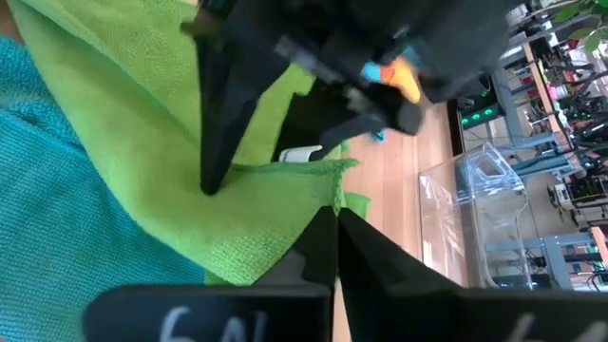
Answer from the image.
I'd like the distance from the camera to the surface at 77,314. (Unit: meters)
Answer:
0.160 meters
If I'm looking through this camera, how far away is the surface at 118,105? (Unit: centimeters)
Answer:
18.7 centimeters
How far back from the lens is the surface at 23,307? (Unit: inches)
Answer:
5.8 inches
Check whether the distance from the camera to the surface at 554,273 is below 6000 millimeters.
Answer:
yes
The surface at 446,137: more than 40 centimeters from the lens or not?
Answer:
yes
